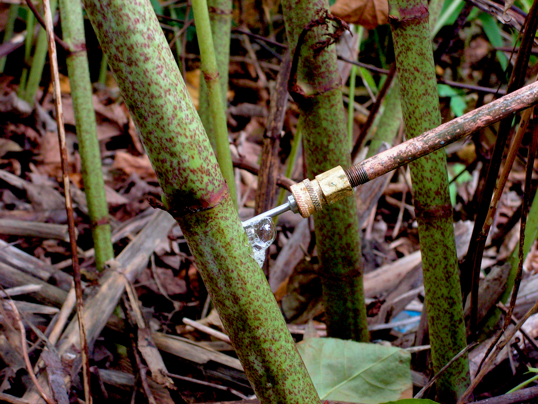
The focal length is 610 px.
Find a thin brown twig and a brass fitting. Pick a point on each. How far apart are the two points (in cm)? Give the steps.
Thin brown twig: at (496, 202), depth ≈ 34.9 cm
Brass fitting: at (321, 191), depth ≈ 30.4 cm
Gap in the image plane ≈ 10.4 cm
Depth gap = 34.9 - 30.4 = 4.5 cm
Distance = √(gap in the image plane² + depth gap²) = √(10.4² + 4.5²) = 11.3 cm
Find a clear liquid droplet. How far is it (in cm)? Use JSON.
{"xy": [261, 237], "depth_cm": 33.7}
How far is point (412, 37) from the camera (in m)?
0.34
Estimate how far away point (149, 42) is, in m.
0.28
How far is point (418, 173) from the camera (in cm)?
36.4
